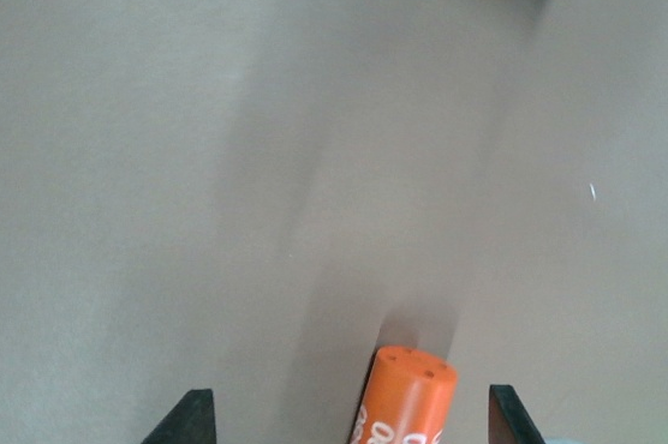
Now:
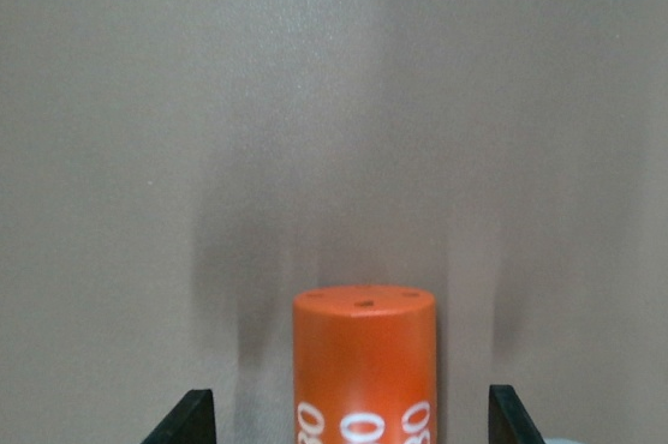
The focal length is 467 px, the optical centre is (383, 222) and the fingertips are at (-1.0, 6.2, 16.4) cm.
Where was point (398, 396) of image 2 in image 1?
[435, 426]
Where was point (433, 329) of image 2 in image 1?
[456, 389]
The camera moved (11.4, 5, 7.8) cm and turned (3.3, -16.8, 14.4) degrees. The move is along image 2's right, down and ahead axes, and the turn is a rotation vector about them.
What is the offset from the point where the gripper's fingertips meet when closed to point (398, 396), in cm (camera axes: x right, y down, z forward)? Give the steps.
Match in image 1: (435, 426)
Lens distortion: small
Without the rotation = (435, 426) rotated by (-3.3, 16.8, -14.4) degrees = (647, 441)
Disparity in x = 647 - 398 = 249 px
Pixels from centre = 647 - 383 = 264 px
Depth = (focal length * move right - pixels from centre * move ahead) / disparity = (467 * 11.4 - 264 * 7.8) / 249 = (5323.8 - 2059.2) / 249 = 3264.6 / 249 = 13.1 cm
Right of the camera = (x - centre x) * depth / focal length = (398 - 383) * 13.1 / 467 = 0.4 cm
Down from the camera = (y - centre y) * depth / focal length = (396 - 222) * 13.1 / 467 = 4.9 cm
Offset = (right, down, depth) - fingertips = (0.4, 4.9, 13.1) - (-1.0, 6.2, 16.4) = (1.4, -1.3, -3.3) cm
Would closing now pinch that exact spot? maybe
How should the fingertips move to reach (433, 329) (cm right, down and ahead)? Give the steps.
Match in image 1: (456, 389)
Lens distortion: small
Without the rotation = (456, 389) rotated by (-3.3, 16.8, -14.4) degrees = (660, 395)
Disparity in x = 660 - 433 = 227 px
Pixels from centre = 660 - 383 = 277 px
Depth = (focal length * move right - pixels from centre * move ahead) / disparity = (467 * 11.4 - 277 * 7.8) / 227 = (5323.8 - 2160.6) / 227 = 3163.2 / 227 = 13.9 cm
Right of the camera = (x - centre x) * depth / focal length = (433 - 383) * 13.9 / 467 = 1.5 cm
Down from the camera = (y - centre y) * depth / focal length = (329 - 222) * 13.9 / 467 = 3.2 cm
Offset = (right, down, depth) - fingertips = (1.5, 3.2, 13.9) - (-1.0, 6.2, 16.4) = (2.5, -3.0, -2.5) cm
Would closing now pinch that exact spot? no
